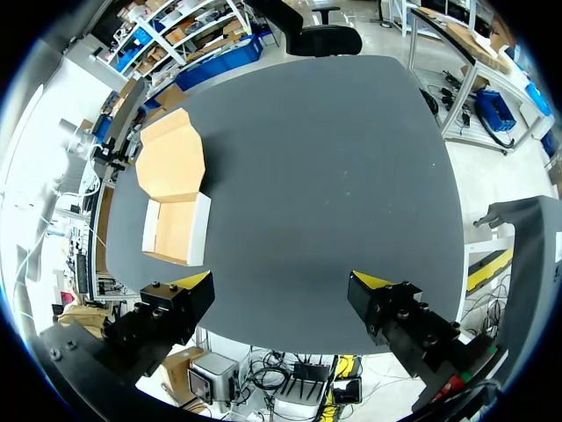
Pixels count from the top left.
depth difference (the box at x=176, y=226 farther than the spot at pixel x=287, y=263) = 3.9in.
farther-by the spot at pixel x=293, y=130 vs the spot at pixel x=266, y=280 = 2.1in.
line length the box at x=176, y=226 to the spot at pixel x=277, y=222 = 10.1in.
